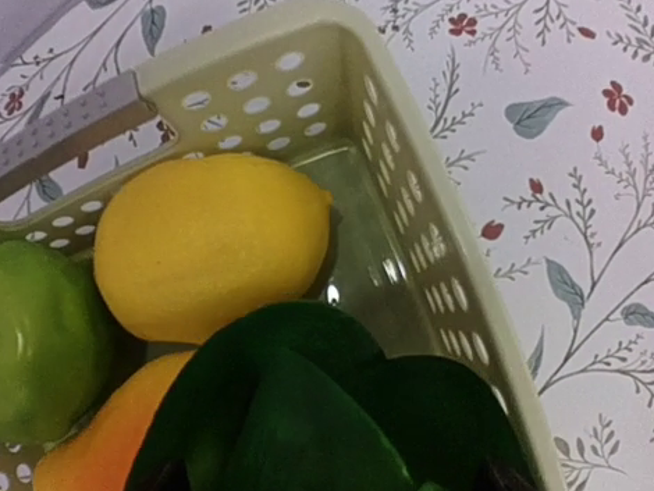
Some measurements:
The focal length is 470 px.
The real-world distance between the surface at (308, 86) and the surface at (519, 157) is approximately 9.9 cm.
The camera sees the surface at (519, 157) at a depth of 18.8 cm.
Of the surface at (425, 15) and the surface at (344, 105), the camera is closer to the surface at (344, 105).
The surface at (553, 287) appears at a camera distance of 17.9 cm.
